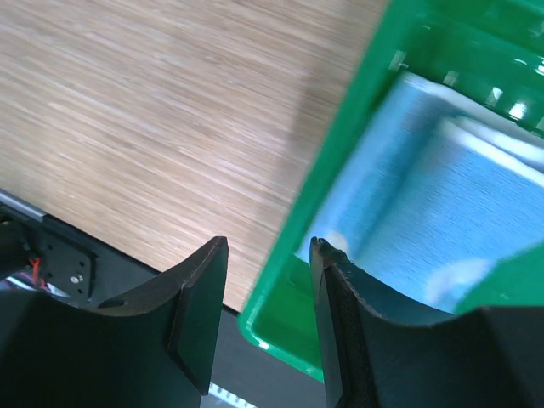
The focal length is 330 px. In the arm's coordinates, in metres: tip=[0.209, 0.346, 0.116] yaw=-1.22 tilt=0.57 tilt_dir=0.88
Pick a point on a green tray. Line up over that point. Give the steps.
Green tray: pixel (480, 47)
Where the gripper would land: (313, 177)
Gap right in the picture ≈ 0.090 m
Gap up in the picture ≈ 0.085 m
Picture right, in the arm's axes = (cos(yaw), sin(yaw)) = (cos(-1.22), sin(-1.22)) = (0.344, -0.939)
Picture up, in the arm's axes = (-sin(yaw), cos(yaw)) = (0.939, 0.344)
Move = gap right * picture right + gap up * picture up = 0.090 * (0.344, -0.939) + 0.085 * (0.939, 0.344) = (0.111, -0.055) m
New position = tip + move = (0.209, 0.346) + (0.111, -0.055) = (0.320, 0.291) m
Distance to move = sqrt(0.111^2 + (-0.055)^2) = 0.124 m
Lined up before moving (within 0.02 m)? 0.124 >= 0.02, so no
